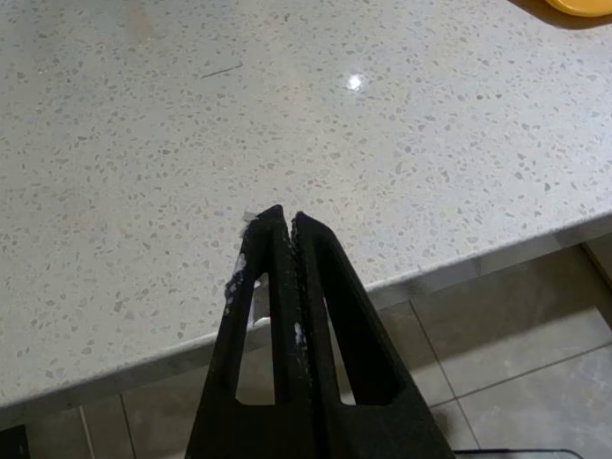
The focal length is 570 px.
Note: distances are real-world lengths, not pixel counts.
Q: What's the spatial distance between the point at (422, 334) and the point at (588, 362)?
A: About 31.4 cm.
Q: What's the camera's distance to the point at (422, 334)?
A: About 113.7 cm.
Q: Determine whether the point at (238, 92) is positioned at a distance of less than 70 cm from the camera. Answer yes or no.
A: Yes.
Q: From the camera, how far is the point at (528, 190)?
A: About 31.4 cm.
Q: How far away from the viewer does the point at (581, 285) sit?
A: About 122.3 cm.
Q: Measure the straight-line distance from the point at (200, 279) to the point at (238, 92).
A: About 11.8 cm.
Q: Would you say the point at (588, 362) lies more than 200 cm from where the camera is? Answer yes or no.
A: No.
